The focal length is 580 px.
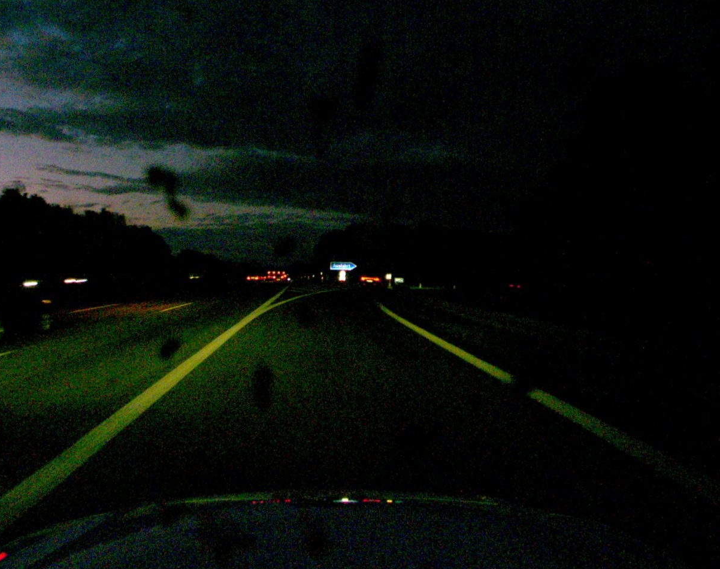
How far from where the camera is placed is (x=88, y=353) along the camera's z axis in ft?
34.6

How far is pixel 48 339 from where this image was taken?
12.8 metres

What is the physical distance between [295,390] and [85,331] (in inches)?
378

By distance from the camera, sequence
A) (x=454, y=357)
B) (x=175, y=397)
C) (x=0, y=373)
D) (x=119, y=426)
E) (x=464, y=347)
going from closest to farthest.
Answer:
1. (x=119, y=426)
2. (x=175, y=397)
3. (x=0, y=373)
4. (x=454, y=357)
5. (x=464, y=347)

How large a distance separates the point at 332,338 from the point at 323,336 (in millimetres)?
223

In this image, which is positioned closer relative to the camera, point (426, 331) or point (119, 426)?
point (119, 426)

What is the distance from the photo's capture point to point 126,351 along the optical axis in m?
10.8

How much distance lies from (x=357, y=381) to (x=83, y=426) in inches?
142

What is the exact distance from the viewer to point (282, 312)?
824 inches

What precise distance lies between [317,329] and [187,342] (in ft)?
12.4

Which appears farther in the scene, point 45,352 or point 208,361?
point 45,352

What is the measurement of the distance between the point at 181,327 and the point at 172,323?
1193mm

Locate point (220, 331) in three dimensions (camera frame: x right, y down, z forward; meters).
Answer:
(-3.55, 1.18, 14.40)

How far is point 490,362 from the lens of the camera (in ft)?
32.5

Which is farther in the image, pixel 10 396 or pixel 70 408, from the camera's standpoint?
pixel 10 396

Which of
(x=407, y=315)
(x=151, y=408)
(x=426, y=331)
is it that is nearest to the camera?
(x=151, y=408)

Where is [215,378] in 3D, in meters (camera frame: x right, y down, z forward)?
(-2.06, 1.30, 8.04)

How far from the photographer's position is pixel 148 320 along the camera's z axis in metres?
17.6

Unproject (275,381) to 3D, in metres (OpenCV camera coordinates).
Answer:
(-1.17, 1.31, 7.87)

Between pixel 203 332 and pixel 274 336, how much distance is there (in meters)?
2.24

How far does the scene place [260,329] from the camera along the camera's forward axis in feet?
49.2

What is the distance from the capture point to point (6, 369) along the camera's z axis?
29.0 feet

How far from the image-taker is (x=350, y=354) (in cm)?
1051
